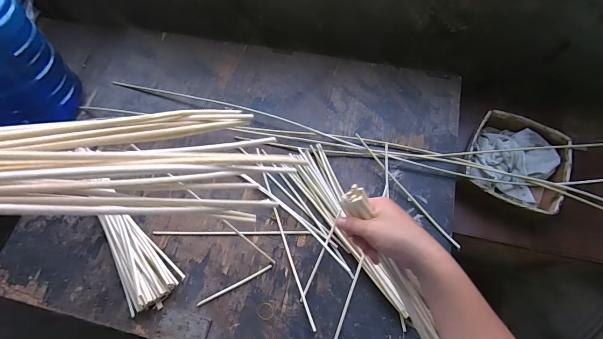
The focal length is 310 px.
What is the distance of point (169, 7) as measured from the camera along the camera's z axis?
1.10 m

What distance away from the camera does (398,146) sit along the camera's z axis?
88.6 centimetres

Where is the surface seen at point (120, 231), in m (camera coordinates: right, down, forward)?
(-0.442, 0.152, 0.767)

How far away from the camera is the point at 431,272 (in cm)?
37.2

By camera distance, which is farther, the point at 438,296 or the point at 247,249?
the point at 247,249

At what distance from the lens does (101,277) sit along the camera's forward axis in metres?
0.81

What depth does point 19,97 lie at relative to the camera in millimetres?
883

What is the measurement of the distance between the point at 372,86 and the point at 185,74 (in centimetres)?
61.2

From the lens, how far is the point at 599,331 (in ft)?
3.86

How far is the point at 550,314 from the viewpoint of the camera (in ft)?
3.91

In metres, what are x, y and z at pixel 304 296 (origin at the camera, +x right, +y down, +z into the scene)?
(0.006, 0.302, 0.747)

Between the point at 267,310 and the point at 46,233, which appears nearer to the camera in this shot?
the point at 267,310

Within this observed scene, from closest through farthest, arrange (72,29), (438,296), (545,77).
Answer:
(438,296), (545,77), (72,29)

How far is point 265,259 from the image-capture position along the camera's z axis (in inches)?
31.29

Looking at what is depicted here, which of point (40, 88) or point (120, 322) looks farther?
point (40, 88)

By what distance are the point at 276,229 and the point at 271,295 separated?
16.0cm

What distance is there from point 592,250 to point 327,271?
0.70 metres

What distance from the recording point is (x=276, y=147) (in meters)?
0.86

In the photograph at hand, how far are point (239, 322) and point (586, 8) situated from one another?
3.936ft

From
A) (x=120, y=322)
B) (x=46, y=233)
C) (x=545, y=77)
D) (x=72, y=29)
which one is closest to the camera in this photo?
(x=120, y=322)

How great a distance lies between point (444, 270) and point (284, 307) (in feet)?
1.61

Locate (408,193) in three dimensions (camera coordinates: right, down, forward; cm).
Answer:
(28.3, 6.4, 83.1)

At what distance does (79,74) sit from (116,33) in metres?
0.20
